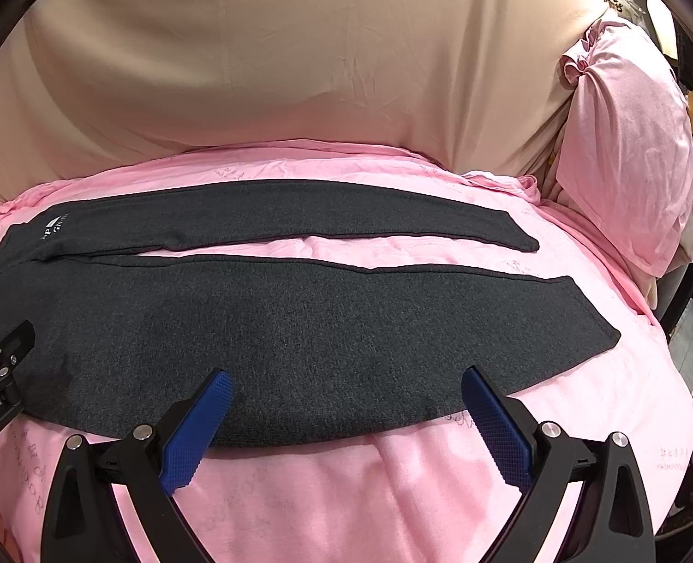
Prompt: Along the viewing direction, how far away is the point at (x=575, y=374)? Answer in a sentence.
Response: The photo places the point at (x=575, y=374) at a depth of 16.9cm.

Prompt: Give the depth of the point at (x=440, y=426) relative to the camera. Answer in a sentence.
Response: The distance from the camera to the point at (x=440, y=426) is 13.0cm.

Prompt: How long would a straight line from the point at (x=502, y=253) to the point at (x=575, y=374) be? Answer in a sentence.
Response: The segment joining the point at (x=502, y=253) and the point at (x=575, y=374) has a length of 17.4cm.

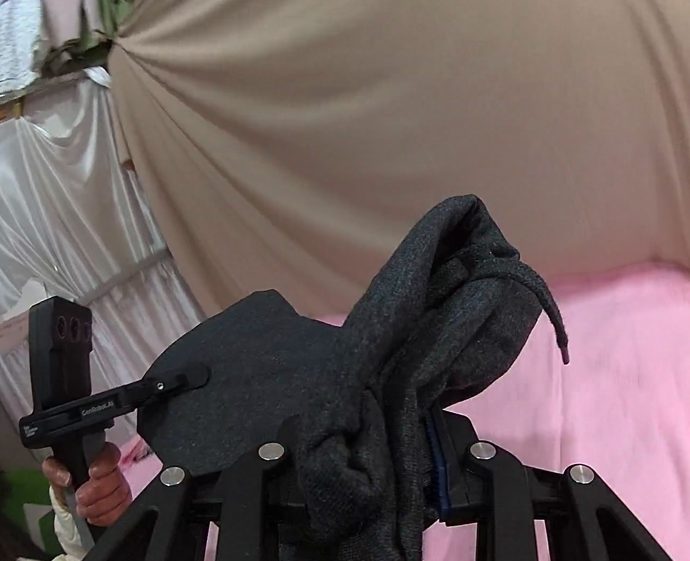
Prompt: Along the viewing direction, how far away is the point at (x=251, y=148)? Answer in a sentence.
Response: The photo places the point at (x=251, y=148) at a depth of 64.1cm.

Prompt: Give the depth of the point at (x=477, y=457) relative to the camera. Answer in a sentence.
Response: The distance from the camera to the point at (x=477, y=457) is 6.9cm.

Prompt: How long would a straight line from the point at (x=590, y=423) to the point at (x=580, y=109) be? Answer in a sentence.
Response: The segment joining the point at (x=590, y=423) and the point at (x=580, y=109) has a length of 44.7cm.

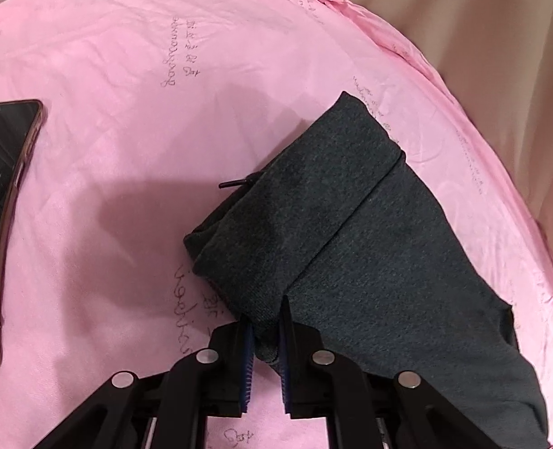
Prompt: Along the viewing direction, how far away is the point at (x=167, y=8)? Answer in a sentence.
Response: The photo places the point at (x=167, y=8) at a depth of 20.8cm.

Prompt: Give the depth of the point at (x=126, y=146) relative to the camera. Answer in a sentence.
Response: The distance from the camera to the point at (x=126, y=146) is 14.2cm.

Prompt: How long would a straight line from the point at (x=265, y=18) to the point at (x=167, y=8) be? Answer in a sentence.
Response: The segment joining the point at (x=265, y=18) and the point at (x=167, y=8) has a length of 11.8cm.

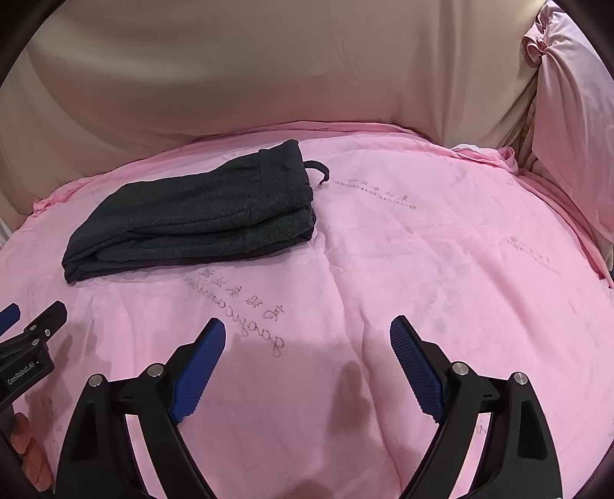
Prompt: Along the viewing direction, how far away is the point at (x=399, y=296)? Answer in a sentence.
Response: The photo places the point at (x=399, y=296) at a depth of 16.9cm.

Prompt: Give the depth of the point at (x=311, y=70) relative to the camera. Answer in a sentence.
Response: The distance from the camera to the point at (x=311, y=70) is 32.7cm.

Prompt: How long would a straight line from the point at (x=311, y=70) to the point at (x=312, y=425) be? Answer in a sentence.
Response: The segment joining the point at (x=311, y=70) and the point at (x=312, y=425) has a length of 47.2cm.

